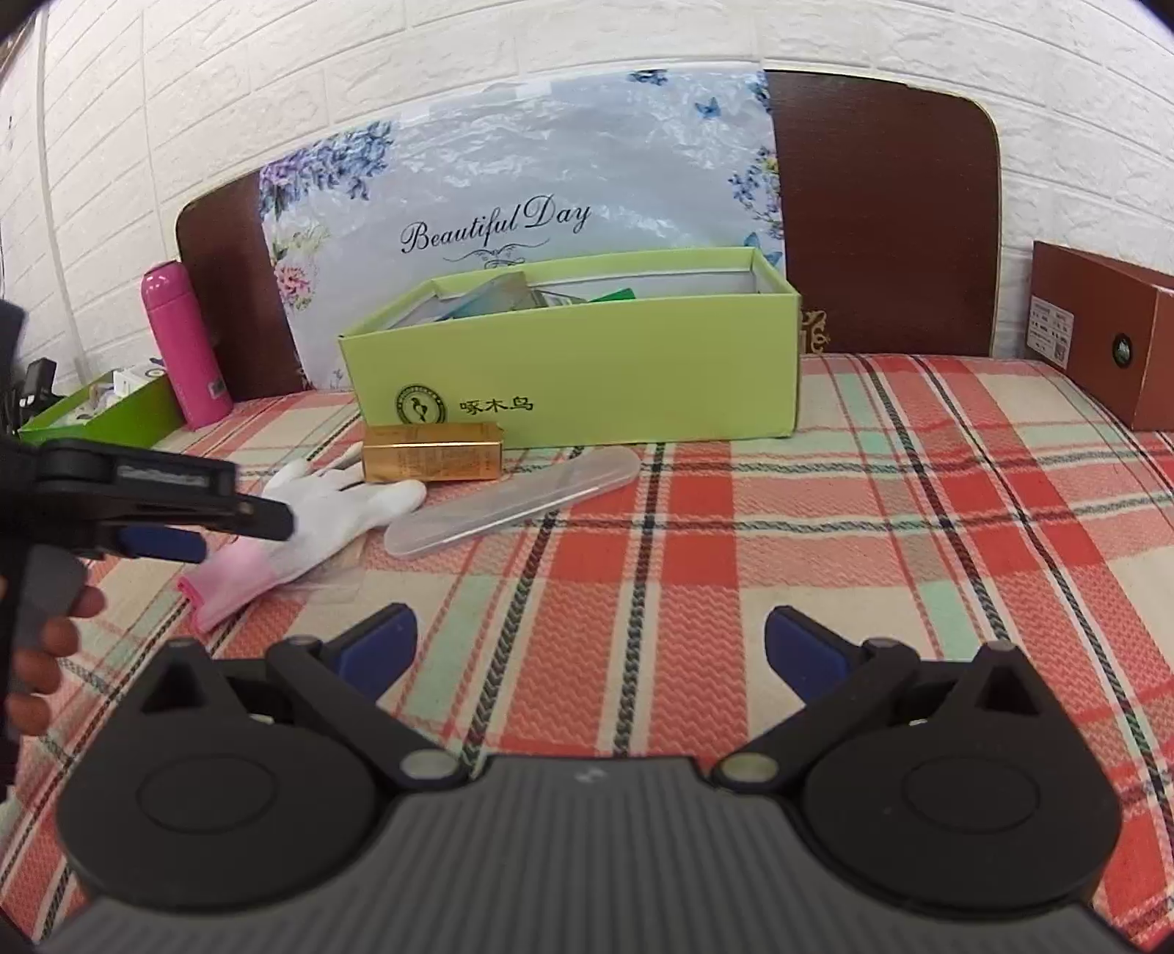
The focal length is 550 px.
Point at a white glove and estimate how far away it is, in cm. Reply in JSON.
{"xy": [336, 508], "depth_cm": 28.0}
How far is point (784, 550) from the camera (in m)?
0.236
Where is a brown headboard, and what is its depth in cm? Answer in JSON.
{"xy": [886, 170], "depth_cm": 34.2}
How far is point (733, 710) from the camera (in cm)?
17.0
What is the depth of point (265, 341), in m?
0.516
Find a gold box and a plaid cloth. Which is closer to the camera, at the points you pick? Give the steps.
Gold box: pixel (401, 452), depth ≈ 29.6 cm
Plaid cloth: pixel (947, 505), depth ≈ 24.1 cm
Compare the depths: 24.1 < 29.6
Closer: plaid cloth
